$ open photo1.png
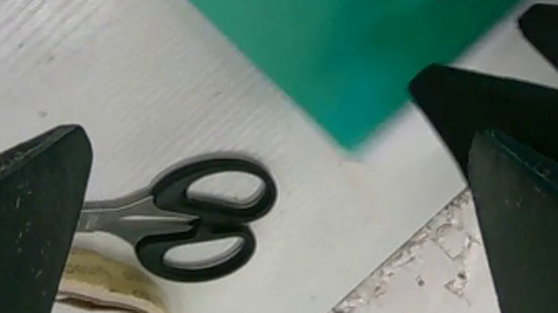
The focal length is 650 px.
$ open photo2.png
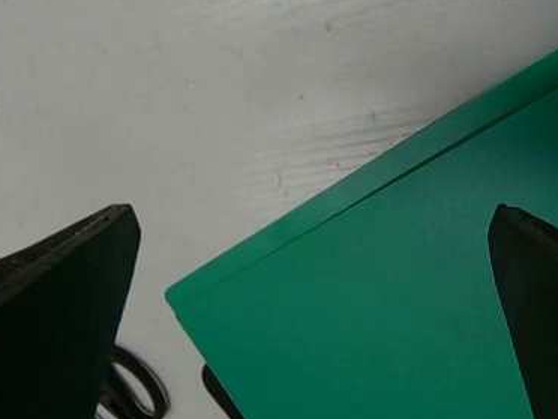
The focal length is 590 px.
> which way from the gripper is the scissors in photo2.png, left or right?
left
